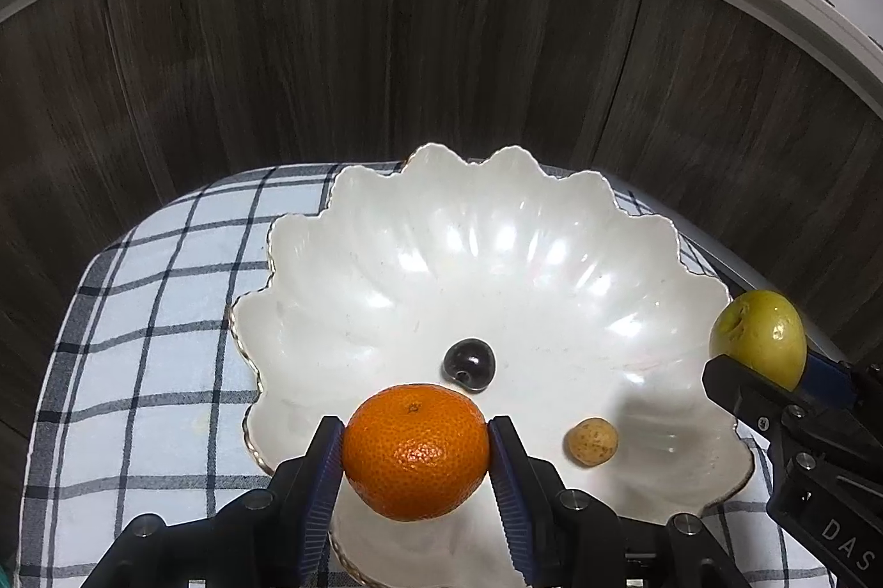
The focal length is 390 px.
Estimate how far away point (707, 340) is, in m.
0.195
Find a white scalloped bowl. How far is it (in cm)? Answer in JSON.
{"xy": [584, 302], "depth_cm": 25.8}
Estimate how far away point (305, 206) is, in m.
0.312
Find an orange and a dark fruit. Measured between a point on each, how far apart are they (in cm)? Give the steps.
Orange: pixel (414, 446), depth ~ 10.0 cm
Dark fruit: pixel (467, 365), depth ~ 20.4 cm
Gap across the image ~ 3.0 cm
Depth gap = 20.4 - 10.0 = 10.4 cm
Distance = sqrt(gap across the image**2 + depth gap**2) = sqrt(3.0**2 + 10.4**2) = 10.8 cm
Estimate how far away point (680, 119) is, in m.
0.352
